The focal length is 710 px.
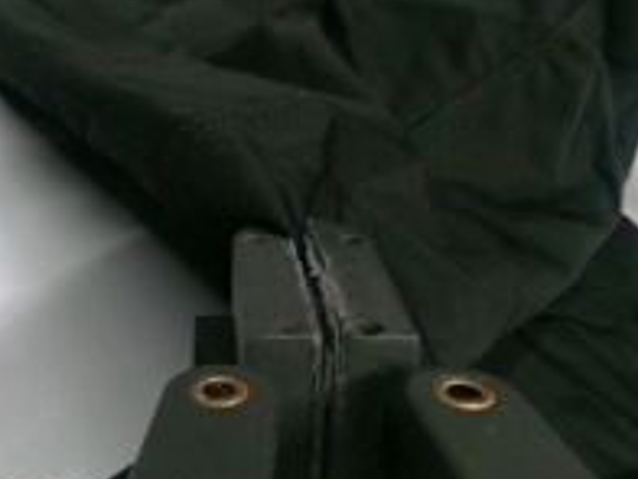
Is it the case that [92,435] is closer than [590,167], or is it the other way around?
[92,435]

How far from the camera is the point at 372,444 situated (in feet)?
0.277

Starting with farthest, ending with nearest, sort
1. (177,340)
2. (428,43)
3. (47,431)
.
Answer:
1. (428,43)
2. (177,340)
3. (47,431)

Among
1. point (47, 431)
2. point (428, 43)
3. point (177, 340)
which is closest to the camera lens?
point (47, 431)

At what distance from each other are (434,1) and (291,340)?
13.4 centimetres

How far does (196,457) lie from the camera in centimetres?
6.2

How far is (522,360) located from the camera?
0.209m

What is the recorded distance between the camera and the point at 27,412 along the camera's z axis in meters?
0.128

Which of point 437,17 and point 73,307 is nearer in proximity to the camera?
point 73,307

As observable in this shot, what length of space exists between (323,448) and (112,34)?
0.133 metres

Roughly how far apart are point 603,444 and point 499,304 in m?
0.060

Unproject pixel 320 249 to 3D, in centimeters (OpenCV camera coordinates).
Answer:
(0.0, 0.1, 10.5)

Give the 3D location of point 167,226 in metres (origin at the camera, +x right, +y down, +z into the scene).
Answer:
(-0.036, -0.003, 0.166)

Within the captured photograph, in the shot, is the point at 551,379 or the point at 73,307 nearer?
the point at 73,307

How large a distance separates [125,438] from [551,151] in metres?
0.129

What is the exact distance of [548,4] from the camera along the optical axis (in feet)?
0.647

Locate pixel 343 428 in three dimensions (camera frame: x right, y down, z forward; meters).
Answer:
(0.003, 0.022, 0.083)

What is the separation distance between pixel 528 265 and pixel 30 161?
0.412 feet

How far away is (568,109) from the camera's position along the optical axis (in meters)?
0.195

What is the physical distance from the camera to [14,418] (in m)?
0.126

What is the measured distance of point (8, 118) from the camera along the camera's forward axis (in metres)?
0.162

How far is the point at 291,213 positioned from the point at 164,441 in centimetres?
7.1

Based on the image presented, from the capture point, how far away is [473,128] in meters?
0.187
